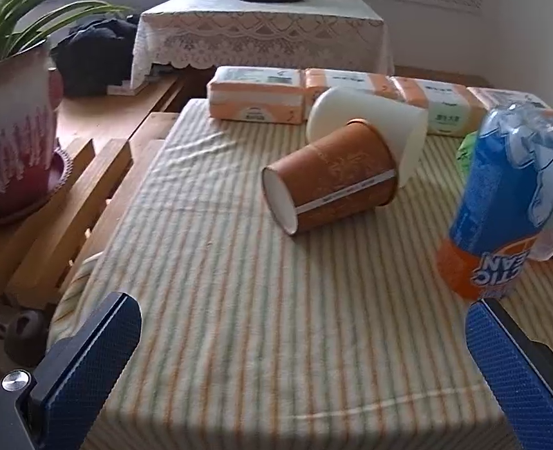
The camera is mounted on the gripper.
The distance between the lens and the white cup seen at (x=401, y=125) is 31.4 cm.
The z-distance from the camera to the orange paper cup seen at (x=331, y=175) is 27.4 cm.
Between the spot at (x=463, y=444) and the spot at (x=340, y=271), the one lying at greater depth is the spot at (x=340, y=271).
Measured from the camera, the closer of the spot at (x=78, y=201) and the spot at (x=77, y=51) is the spot at (x=78, y=201).
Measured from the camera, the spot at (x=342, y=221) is 31.7 cm away.
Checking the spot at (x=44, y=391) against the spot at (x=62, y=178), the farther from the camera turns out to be the spot at (x=62, y=178).
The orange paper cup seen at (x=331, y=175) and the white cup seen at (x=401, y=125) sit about 9.1 cm from each other.
